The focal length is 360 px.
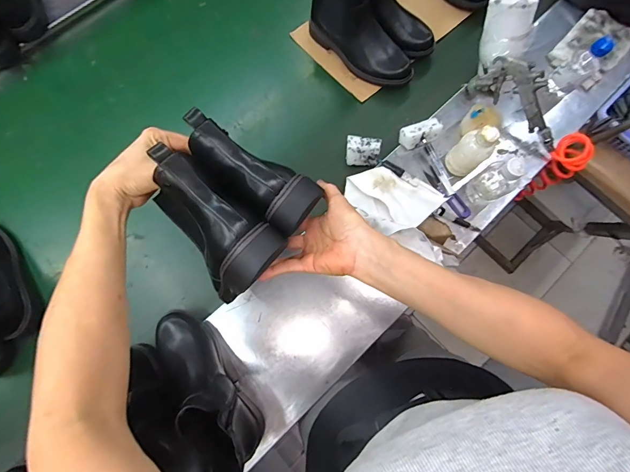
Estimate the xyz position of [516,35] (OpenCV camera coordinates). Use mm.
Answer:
(386, -386, 653)

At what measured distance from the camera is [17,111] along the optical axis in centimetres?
77.1

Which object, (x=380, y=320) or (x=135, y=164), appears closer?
(x=135, y=164)

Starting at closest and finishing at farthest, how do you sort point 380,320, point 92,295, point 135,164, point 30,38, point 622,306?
point 92,295, point 135,164, point 380,320, point 30,38, point 622,306

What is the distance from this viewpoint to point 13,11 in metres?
0.733

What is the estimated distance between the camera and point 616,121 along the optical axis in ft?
2.390

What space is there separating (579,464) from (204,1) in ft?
3.422

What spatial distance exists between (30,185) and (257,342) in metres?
0.573

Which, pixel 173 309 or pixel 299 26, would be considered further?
pixel 299 26

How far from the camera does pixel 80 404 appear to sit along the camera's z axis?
26.0 cm

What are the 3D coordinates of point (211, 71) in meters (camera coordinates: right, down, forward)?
(-0.245, -0.393, 0.817)

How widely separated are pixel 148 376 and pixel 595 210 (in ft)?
4.249

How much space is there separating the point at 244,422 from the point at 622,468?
457 mm

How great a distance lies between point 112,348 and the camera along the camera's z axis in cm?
30.4

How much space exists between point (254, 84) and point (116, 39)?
0.365 m

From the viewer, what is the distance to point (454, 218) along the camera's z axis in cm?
68.5

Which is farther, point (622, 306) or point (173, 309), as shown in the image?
point (622, 306)

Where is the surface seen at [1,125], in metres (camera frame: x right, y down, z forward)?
(-0.684, -0.245, 0.760)

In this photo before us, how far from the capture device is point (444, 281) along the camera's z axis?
36.6cm

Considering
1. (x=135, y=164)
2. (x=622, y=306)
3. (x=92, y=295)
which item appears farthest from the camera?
(x=622, y=306)

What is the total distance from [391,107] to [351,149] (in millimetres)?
172

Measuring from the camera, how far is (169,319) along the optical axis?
61.5 cm

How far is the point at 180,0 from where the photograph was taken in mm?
848
